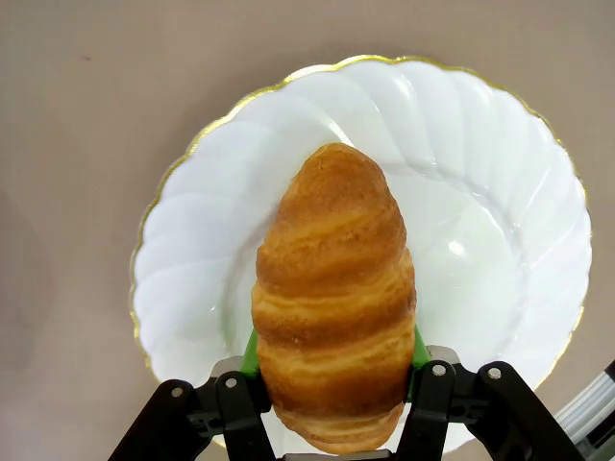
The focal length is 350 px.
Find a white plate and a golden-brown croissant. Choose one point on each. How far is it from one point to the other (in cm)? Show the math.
White plate: pixel (480, 241), depth ~ 13.4 cm
Golden-brown croissant: pixel (332, 289), depth ~ 10.0 cm
Offset across the image ~ 6.7 cm
Depth offset = 13.4 - 10.0 = 3.4 cm
Distance = sqrt(offset across the image**2 + depth offset**2) = sqrt(6.7**2 + 3.4**2) = 7.5 cm
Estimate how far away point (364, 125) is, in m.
0.11
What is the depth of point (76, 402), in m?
0.17
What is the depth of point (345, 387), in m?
0.10
